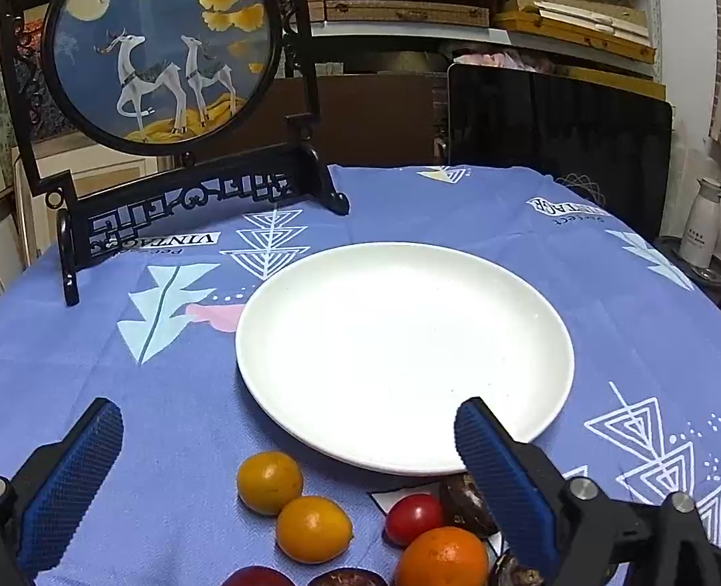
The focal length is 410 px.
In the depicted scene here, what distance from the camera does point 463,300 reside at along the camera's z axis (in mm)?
376

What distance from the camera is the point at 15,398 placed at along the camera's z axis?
24.9 cm

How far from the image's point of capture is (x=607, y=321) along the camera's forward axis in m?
0.357

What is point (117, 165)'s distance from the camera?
110.9 cm

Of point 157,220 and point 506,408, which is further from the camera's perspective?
point 157,220

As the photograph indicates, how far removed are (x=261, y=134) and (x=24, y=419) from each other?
1.121 meters

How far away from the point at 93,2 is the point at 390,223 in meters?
0.472

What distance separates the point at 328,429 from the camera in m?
0.251

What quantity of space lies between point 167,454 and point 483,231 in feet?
1.442

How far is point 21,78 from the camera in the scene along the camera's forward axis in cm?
29.6

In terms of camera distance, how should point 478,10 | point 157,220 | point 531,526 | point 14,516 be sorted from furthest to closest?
point 478,10
point 157,220
point 531,526
point 14,516

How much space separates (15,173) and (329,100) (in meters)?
1.137

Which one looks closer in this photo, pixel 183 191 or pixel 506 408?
pixel 506 408

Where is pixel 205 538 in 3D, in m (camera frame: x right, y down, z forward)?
(-0.080, 0.139, 0.188)

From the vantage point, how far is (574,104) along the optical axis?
1.125m

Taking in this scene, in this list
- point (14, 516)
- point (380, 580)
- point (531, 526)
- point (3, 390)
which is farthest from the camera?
point (3, 390)

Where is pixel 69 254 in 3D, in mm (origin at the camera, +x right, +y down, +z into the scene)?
(-329, -44, 381)

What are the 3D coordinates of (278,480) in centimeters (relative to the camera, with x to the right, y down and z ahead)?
(-4.0, 9.9, 19.7)

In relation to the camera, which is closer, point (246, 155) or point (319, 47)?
point (246, 155)

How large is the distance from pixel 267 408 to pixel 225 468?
0.051 m

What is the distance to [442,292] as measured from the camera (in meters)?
0.387

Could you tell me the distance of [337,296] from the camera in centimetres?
37.5

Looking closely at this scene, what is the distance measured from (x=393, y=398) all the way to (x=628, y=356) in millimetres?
230
